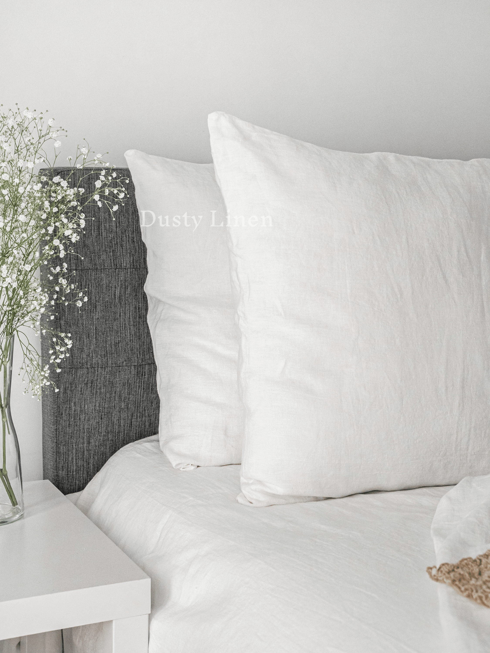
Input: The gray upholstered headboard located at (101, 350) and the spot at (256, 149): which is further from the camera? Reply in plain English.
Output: Of the gray upholstered headboard located at (101, 350) and the spot at (256, 149), the one with the larger depth is the gray upholstered headboard located at (101, 350).
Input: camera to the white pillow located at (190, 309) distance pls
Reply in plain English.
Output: The white pillow located at (190, 309) is at a depth of 168.0 centimetres.
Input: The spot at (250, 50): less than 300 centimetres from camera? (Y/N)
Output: Y
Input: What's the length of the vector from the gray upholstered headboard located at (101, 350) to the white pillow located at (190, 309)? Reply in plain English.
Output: Measured in 3D, the distance from the gray upholstered headboard located at (101, 350) to the white pillow located at (190, 309) is 21.7 centimetres.
